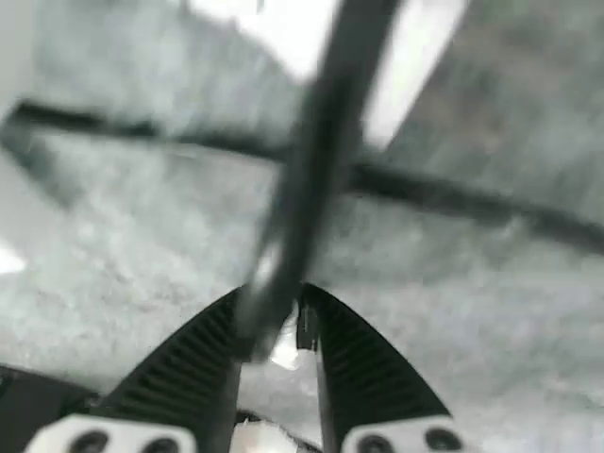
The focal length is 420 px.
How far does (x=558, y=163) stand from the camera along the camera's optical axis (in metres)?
0.08

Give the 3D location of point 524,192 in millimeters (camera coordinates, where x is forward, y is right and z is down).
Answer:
(85, 42, -7)

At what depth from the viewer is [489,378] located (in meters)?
0.15

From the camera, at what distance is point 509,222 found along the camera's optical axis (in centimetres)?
9.2

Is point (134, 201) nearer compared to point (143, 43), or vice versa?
point (143, 43)

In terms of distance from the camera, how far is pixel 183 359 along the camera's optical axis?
9.4 cm

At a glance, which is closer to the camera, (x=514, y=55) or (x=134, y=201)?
(x=514, y=55)

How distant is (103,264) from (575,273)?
5.31 inches

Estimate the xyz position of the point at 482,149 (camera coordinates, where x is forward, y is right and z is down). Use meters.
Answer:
(0.079, 0.032, -0.014)

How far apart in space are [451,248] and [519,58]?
48 mm

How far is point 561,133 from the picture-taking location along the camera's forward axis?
74 millimetres

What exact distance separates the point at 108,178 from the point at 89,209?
17 mm

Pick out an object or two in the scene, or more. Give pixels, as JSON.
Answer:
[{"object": "black cord", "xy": [321, 152]}]

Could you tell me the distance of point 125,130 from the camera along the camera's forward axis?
0.09 m

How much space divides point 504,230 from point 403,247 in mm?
23

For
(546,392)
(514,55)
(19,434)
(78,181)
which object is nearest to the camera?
(514,55)

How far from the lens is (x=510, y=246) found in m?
0.10

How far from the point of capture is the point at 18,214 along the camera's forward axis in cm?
10.3
